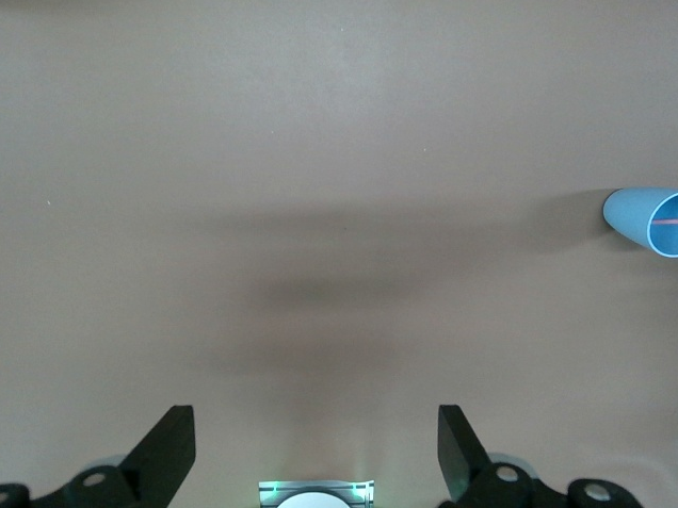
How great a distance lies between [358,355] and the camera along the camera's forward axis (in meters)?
0.619

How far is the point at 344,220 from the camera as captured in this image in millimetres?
555

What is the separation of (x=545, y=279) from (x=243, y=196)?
43.7 centimetres

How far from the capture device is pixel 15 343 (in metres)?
0.605

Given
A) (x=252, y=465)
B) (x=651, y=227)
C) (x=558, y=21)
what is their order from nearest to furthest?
1. (x=558, y=21)
2. (x=651, y=227)
3. (x=252, y=465)

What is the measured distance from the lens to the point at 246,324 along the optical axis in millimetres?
600

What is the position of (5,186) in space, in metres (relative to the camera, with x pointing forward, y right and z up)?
(0.534, -0.430, 0.087)

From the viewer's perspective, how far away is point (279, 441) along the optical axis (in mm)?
667

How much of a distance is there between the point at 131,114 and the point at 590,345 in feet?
2.358

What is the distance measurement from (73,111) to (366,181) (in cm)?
37.2

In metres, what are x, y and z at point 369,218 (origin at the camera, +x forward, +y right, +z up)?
(0.554, 0.041, 0.047)

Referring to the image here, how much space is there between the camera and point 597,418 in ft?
2.173

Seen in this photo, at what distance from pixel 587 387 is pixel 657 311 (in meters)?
0.154

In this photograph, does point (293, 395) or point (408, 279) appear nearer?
point (408, 279)

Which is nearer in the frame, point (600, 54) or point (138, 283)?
point (600, 54)

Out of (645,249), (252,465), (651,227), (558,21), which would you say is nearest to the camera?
(558,21)

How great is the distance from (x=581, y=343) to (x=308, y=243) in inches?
17.33

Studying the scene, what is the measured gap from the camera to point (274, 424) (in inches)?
25.84

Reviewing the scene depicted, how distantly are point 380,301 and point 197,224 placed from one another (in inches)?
10.75

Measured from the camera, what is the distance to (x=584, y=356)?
62.5 cm

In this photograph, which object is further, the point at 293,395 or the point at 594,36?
the point at 293,395

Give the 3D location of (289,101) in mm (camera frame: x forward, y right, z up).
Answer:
(507, -61, 187)

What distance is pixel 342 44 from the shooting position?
1.602 feet
